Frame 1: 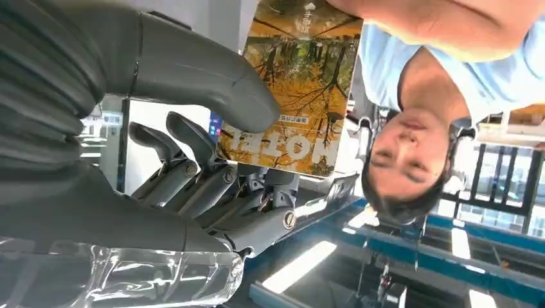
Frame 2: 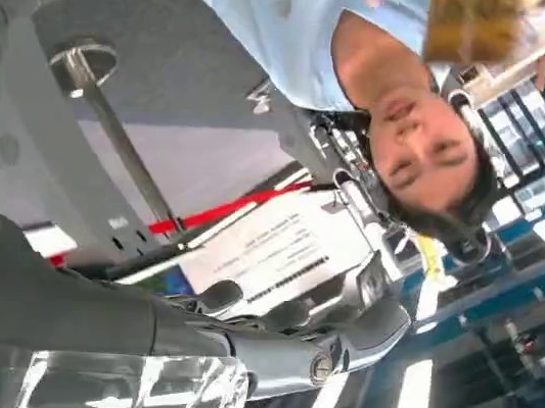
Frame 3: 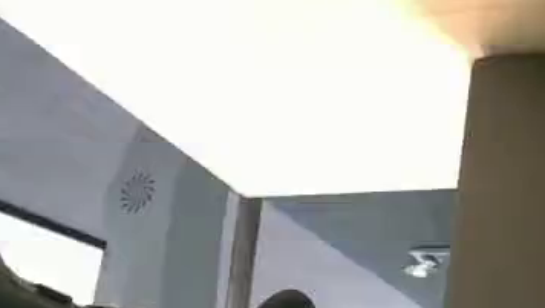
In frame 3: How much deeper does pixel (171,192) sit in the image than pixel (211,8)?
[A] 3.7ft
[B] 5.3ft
[A]
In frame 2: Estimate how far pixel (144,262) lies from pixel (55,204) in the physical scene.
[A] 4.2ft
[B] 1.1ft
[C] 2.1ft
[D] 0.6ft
[B]
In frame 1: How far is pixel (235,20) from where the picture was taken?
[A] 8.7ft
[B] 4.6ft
[B]
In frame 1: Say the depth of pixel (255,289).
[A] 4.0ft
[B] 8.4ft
[B]
